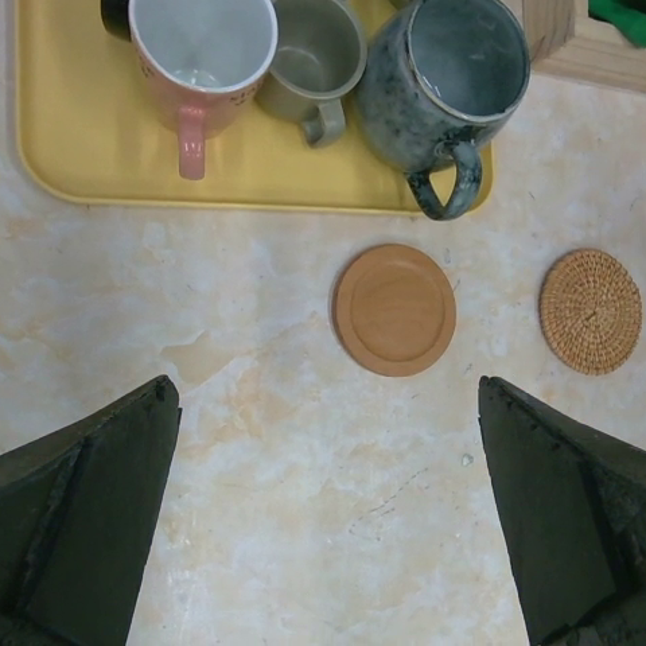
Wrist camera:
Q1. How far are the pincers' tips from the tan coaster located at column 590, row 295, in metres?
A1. Roughly 0.334 metres.

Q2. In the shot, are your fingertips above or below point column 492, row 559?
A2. Above.

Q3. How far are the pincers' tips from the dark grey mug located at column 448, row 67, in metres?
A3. Roughly 0.274 metres.

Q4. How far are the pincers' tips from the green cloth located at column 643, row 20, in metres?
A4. Roughly 0.388 metres.

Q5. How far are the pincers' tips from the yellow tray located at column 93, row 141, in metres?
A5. Roughly 0.245 metres.

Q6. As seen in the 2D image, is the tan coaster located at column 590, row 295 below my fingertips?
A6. No.

